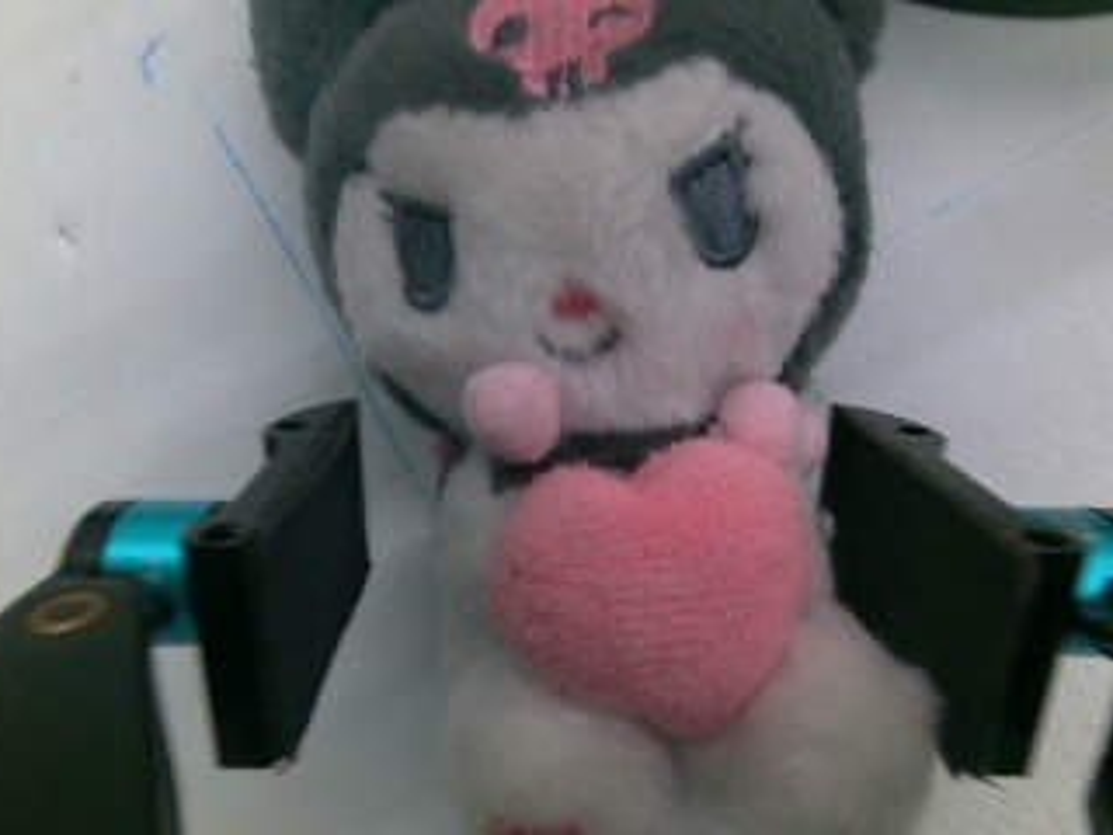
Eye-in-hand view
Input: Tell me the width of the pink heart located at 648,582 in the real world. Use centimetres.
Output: 2.6 cm
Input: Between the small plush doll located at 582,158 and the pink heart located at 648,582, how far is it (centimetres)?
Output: 3.8 cm
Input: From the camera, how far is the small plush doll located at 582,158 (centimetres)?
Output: 6.8 cm
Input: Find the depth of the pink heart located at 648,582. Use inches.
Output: 2.5 in
